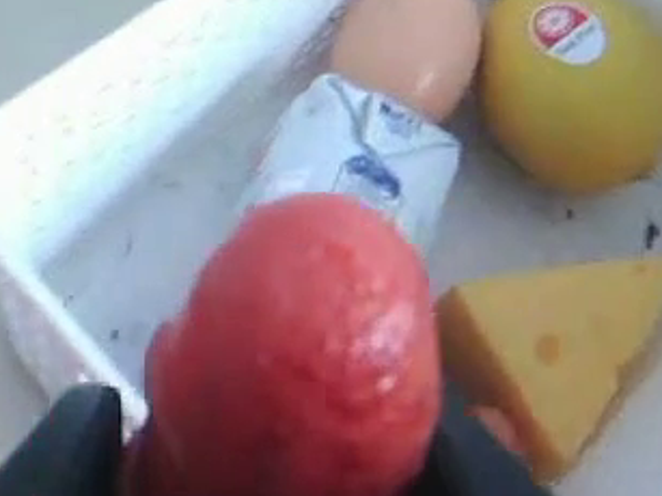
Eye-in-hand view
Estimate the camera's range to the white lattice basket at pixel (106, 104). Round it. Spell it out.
Nine inches.
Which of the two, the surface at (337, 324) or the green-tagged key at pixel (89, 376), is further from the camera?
Not in the image.
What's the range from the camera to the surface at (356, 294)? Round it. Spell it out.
Three inches.
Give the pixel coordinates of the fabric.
Fabric not visible.
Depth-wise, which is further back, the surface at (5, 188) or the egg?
The egg.
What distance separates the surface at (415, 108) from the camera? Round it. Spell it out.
Twelve inches.
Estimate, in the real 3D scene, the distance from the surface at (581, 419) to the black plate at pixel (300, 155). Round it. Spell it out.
Black plate not visible.
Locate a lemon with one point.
(578, 87)
